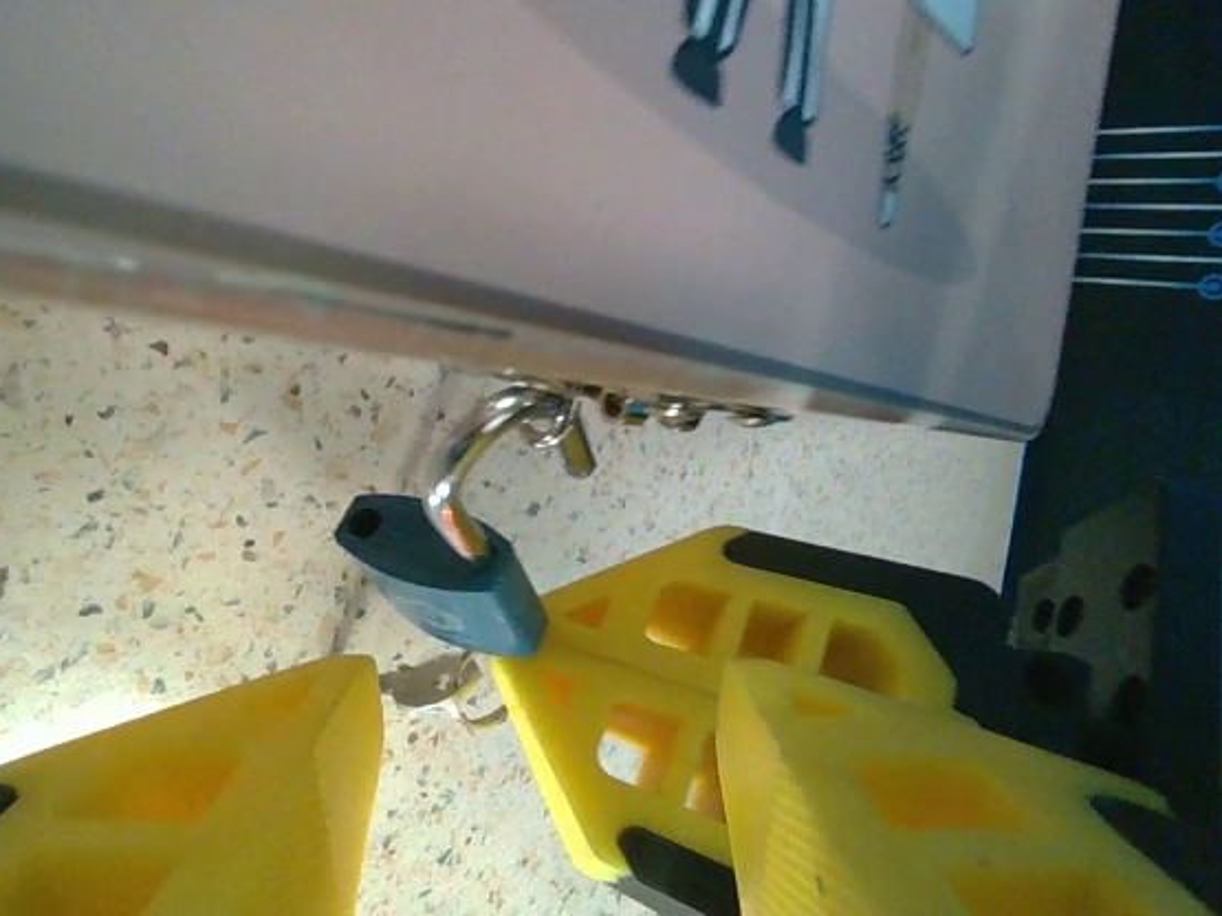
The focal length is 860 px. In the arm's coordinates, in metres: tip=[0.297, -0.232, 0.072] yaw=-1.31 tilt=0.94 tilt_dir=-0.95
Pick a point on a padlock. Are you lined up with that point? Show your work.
Padlock: at (443, 569)
Where the gripper would land, going straight down: (233, 563)
Error right in the picture ≈ 0.007 m
Error up in the picture ≈ 0.007 m
Picture right, in the arm's axes = (cos(yaw), sin(yaw)) = (cos(-1.31), sin(-1.31)) = (0.258, -0.966)
Picture up, in the arm's axes = (-sin(yaw), cos(yaw)) = (0.966, 0.258)
Move = error right × picture right + error up × picture up = 0.007 × (0.258, -0.966) + 0.007 × (0.966, 0.258) = (0.009, -0.005) m
Goal = tip + move = (0.297, -0.232) + (0.009, -0.005) = (0.306, -0.237) m
Length of the move = √(0.009² + (-0.005)²) = 0.010 m
Lined up (within 0.02 m)? 0.010 < 0.02, so yes
